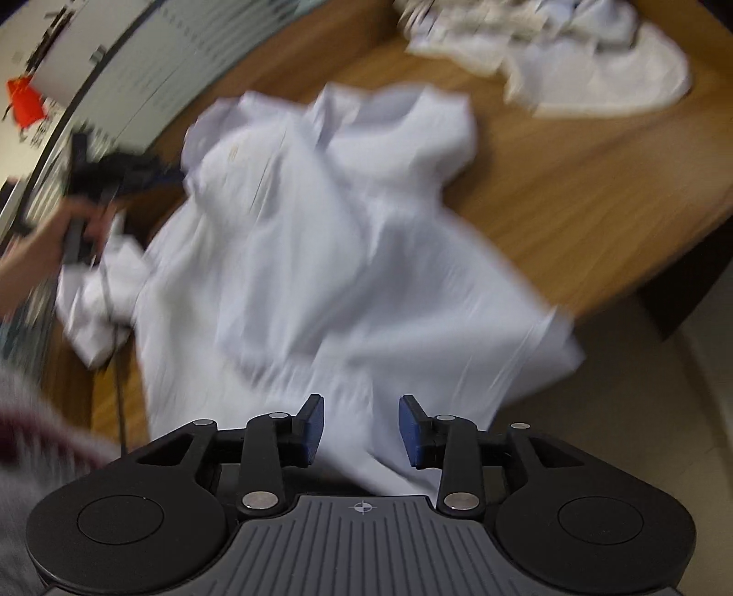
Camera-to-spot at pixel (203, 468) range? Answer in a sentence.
The distance from the camera to the spot at pixel (203, 468) is 0.067 m.

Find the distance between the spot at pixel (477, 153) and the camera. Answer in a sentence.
Along the camera's viewing axis, the spot at pixel (477, 153) is 0.292 m out.

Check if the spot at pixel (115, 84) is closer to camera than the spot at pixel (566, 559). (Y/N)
N

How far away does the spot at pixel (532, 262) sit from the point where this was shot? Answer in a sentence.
The scene depth at the spot at pixel (532, 262) is 0.234 m.

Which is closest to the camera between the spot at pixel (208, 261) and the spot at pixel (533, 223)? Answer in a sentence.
Of the spot at pixel (208, 261) and the spot at pixel (533, 223), the one in front from the camera's view is the spot at pixel (533, 223).

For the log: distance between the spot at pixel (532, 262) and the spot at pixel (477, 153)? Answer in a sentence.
The distance of the spot at pixel (532, 262) from the spot at pixel (477, 153) is about 0.131 m.

